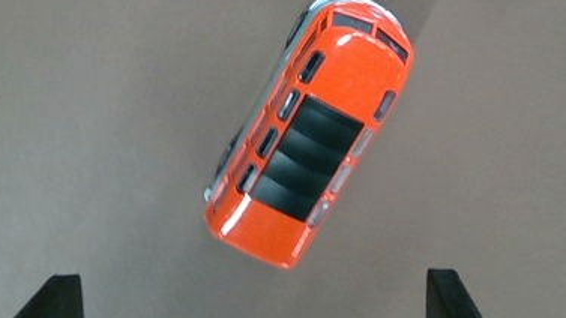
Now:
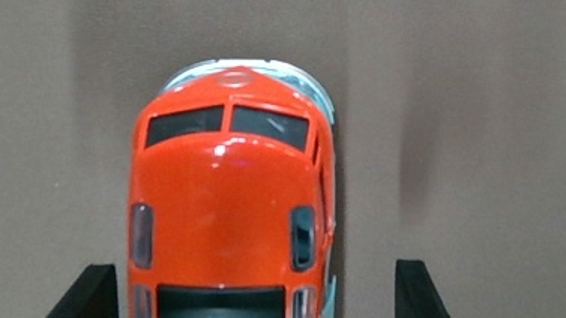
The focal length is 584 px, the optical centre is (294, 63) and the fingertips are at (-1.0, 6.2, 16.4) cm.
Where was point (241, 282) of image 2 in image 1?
[347, 112]
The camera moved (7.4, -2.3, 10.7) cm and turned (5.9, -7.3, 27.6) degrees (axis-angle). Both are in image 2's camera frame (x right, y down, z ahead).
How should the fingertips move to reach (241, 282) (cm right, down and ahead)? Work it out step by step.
Same point in image 1: (347, 112)
Lens distortion: small
Without the rotation = (347, 112) rotated by (-5.9, 7.3, -27.6) degrees = (453, 123)
Shift in x = 453 - 241 = 212 px
Pixels from centre = 453 - 294 = 159 px
Depth = (focal length * move right - pixels from centre * move ahead) / shift = (584 * 7.4 - 159 * 10.7) / 212 = (4321.6 - 1701.3) / 212 = 2620.3 / 212 = 12.4 cm
Right of the camera = (x - centre x) * depth / focal length = (241 - 294) * 12.4 / 584 = -1.1 cm
Down from the camera = (y - centre y) * depth / focal length = (282 - 63) * 12.4 / 584 = 4.6 cm
Offset = (right, down, depth) - fingertips = (-1.1, 4.6, 12.4) - (-1.0, 6.2, 16.4) = (-0.1, -1.6, -4.0) cm
Between the fingers? no
